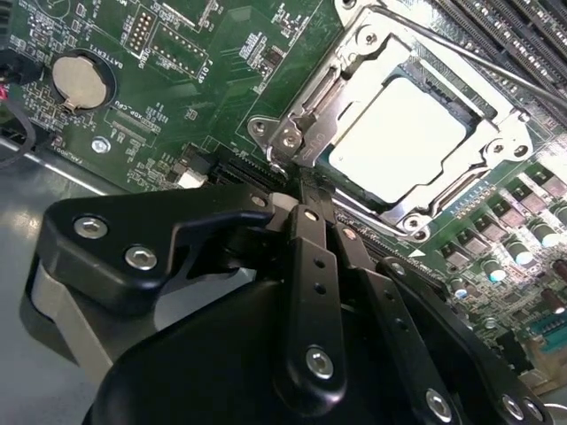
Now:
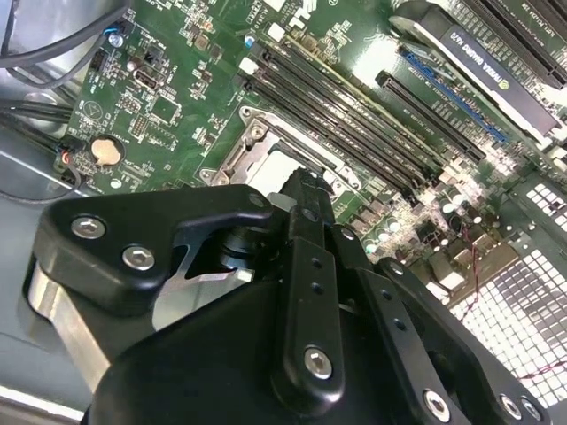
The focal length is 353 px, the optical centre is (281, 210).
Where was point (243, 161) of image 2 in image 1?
[333, 100]
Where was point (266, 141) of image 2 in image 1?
[383, 58]
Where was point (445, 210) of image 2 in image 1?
out of view
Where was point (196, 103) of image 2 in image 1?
out of view
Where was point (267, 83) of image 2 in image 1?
out of view
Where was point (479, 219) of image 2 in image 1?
out of view
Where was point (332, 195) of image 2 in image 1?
[484, 166]
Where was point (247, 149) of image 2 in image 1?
[344, 75]
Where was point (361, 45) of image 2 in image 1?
out of view
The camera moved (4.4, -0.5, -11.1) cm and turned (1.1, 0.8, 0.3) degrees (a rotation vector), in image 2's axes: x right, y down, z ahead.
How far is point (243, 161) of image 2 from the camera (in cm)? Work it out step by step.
Same point in image 1: (333, 100)
Lens distortion: small
Corrected for the turn = (333, 100) rotated by (-1.1, -0.8, -0.3) degrees = (327, 107)
Parallax in x = 327 − 243 = 84 px
Pixels from centre = 327 − 281 = 46 px
Depth = (focal length × move right − pixels from centre × move ahead) / parallax = (353 × 4.4 − 46 × (-11.1)) / 84 = (1553.2 − (-510.6)) / 84 = 2063.8 / 84 = 24.6 cm
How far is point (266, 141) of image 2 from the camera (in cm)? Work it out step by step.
Same point in image 1: (383, 58)
Lens distortion: small
Corrected for the turn = (383, 58) rotated by (-1.1, -0.8, -0.3) degrees = (376, 66)
Parallax in x = 376 − 266 = 110 px
Pixels from centre = 376 − 281 = 95 px
Depth = (focal length × move right − pixels from centre × move ahead) / parallax = (353 × 4.4 − 95 × (-11.1)) / 110 = (1553.2 − (-1054.5)) / 110 = 2607.7 / 110 = 23.7 cm
